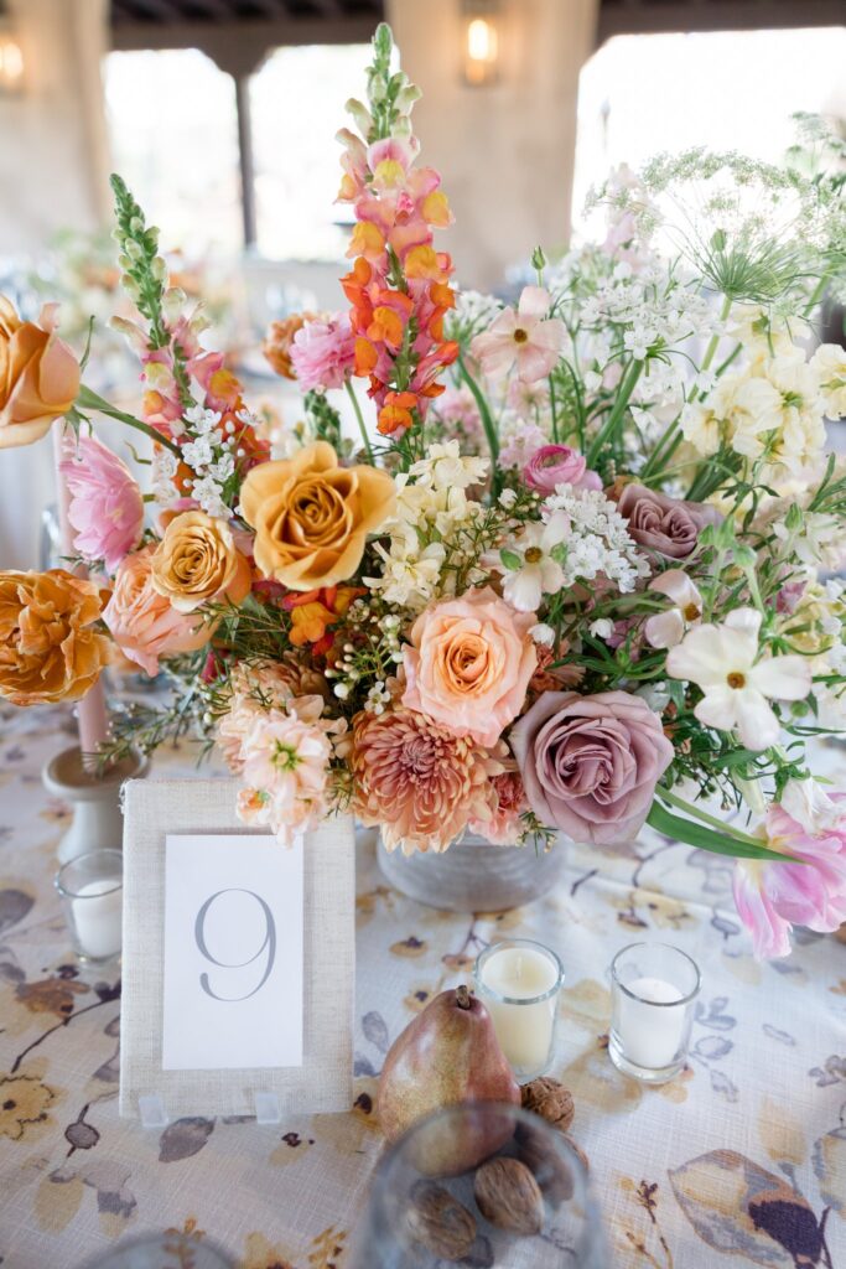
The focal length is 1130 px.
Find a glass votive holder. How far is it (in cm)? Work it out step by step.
Pixel: (522, 1001)
Edge pixels: (512, 939), (533, 1078)
Apparent size = √((533 − 512)² + (1078 − 939)²) = 141 px
Physical size ≈ 7.7 cm
Distance from the camera = focal length × physical size ÷ apparent size = 1130 × 7.7 ÷ 141 = 61.7 cm
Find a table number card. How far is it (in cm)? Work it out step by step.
Pixel: (233, 959)
Edge pixels: (208, 782), (254, 1114)
Apparent size = √((254 − 208)² + (1114 − 782)²) = 335 px
Physical size ≈ 17.6 cm
Distance from the camera = focal length × physical size ÷ apparent size = 1130 × 17.6 ÷ 335 = 59.4 cm
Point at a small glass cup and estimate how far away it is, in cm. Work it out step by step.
Pixel: (652, 1010)
Edge pixels: (647, 1082), (655, 943)
Apparent size = √((655 − 647)² + (1082 − 943)²) = 139 px
Physical size ≈ 7.7 cm
Distance from the camera = focal length × physical size ÷ apparent size = 1130 × 7.7 ÷ 139 = 62.6 cm
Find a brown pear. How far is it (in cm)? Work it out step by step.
Pixel: (446, 1080)
Edge pixels: (444, 1174), (450, 992)
Apparent size = √((450 − 444)² + (1174 − 992)²) = 182 px
Physical size ≈ 8.7 cm
Distance from the camera = focal length × physical size ÷ apparent size = 1130 × 8.7 ÷ 182 = 54.0 cm
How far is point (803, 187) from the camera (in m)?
0.606
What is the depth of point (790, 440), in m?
0.592
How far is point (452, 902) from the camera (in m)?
0.730
